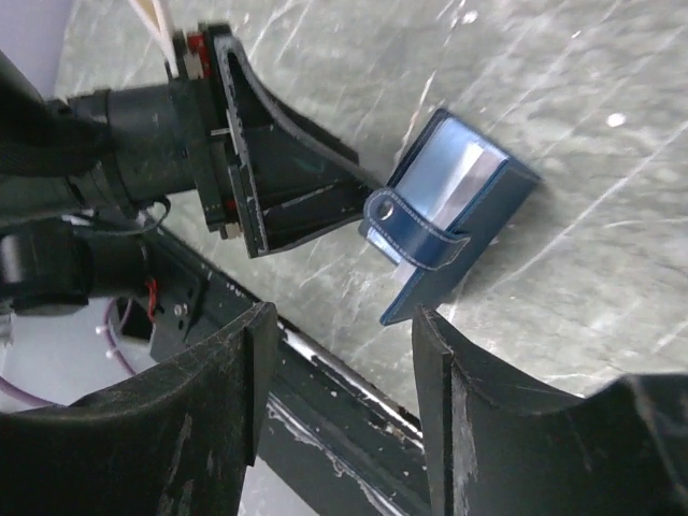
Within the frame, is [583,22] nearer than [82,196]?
No

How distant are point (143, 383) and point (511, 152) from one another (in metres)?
0.253

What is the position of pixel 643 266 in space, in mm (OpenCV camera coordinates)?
(160, 4, 242)

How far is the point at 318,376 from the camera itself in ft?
1.217

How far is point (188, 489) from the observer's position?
75 mm

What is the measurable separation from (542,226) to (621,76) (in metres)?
0.090

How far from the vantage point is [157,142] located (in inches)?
8.79

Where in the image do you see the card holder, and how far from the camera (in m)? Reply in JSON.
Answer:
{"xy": [457, 210], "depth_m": 0.260}

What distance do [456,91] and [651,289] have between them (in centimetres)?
16.5

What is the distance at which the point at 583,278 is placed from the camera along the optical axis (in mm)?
259

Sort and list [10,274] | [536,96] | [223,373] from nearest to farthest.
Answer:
1. [223,373]
2. [536,96]
3. [10,274]

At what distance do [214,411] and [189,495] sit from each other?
0.052 feet

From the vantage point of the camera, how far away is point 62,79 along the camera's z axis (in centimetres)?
58.8

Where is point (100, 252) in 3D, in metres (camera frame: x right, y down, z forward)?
(-0.223, -0.005, 0.434)

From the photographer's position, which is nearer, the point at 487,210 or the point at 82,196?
the point at 82,196

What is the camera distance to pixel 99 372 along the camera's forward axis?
21.91 inches

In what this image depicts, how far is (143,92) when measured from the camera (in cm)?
22.6

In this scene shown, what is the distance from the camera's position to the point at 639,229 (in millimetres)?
243
